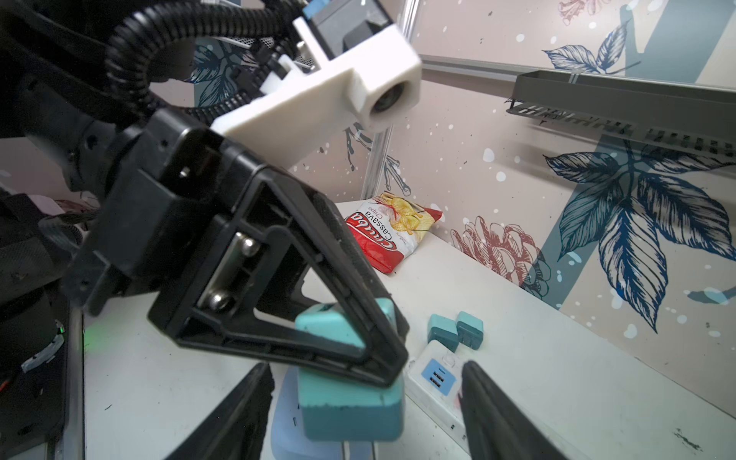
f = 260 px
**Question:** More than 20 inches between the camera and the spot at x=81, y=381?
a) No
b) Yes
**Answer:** a

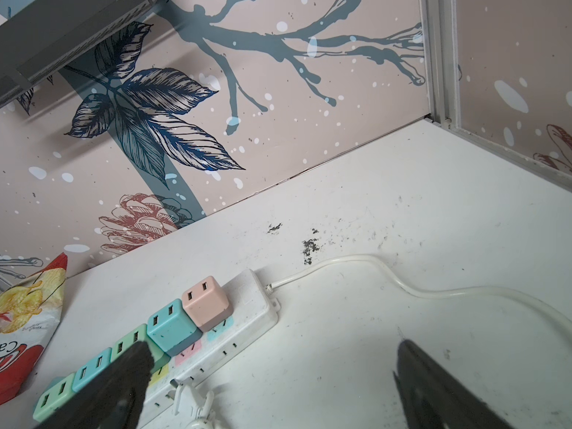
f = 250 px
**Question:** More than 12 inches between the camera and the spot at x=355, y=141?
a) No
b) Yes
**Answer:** b

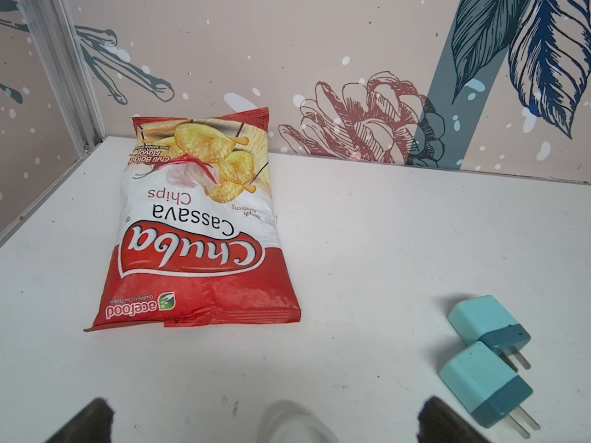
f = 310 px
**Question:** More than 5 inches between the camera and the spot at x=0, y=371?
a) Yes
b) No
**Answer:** a

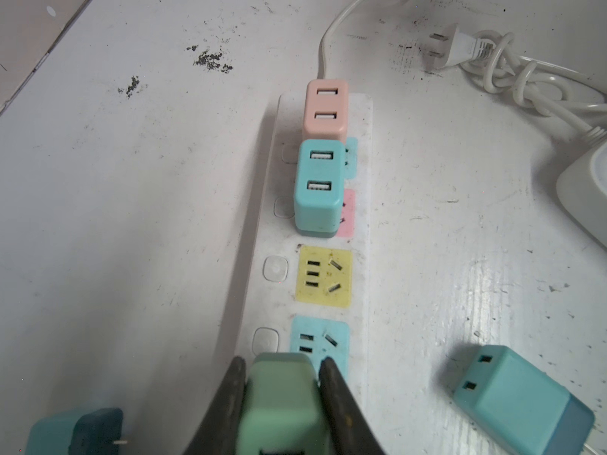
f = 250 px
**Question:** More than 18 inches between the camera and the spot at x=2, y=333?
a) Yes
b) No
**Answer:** b

